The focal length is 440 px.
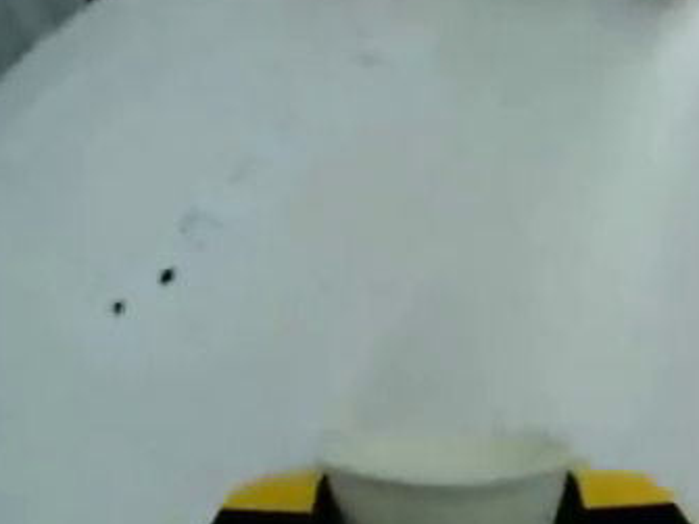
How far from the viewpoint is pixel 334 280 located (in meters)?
0.206

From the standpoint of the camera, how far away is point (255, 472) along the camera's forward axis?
0.163m

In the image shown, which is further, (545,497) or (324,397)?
(324,397)

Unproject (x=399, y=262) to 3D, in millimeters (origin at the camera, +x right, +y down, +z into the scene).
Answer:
(23, 0, 207)

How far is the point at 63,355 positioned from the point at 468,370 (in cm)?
21.3

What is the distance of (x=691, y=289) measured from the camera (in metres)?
0.174

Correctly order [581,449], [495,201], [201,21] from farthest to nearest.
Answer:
1. [201,21]
2. [495,201]
3. [581,449]

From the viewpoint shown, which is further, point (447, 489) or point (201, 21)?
point (201, 21)

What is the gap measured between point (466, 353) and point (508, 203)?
86 millimetres

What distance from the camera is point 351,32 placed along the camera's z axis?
333 millimetres

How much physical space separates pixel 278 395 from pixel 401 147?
0.495 ft

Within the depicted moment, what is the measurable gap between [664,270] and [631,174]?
0.221 ft

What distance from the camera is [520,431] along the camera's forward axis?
0.156 meters

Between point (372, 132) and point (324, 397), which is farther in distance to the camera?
point (372, 132)

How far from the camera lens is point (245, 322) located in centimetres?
20.1

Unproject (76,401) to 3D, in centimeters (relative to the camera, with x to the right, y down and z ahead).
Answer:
(-14.6, 6.8, 19.1)

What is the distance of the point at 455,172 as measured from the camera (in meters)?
0.233

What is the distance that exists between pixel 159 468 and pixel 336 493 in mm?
116

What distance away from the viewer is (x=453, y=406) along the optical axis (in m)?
0.167

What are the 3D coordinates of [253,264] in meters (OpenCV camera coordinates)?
(-0.048, 0.001, 0.218)

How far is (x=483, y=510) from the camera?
0.076m

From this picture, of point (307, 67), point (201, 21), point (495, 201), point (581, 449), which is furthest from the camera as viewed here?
point (201, 21)

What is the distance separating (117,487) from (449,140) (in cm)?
25.2
